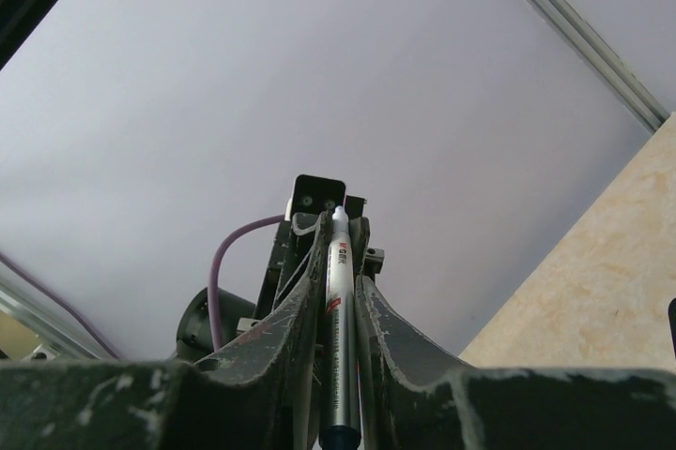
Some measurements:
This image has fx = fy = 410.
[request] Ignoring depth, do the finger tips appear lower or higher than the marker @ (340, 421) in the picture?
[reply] higher
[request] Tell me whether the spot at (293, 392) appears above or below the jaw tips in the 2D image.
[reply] below
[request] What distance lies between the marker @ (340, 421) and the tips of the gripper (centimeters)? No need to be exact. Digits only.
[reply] 7
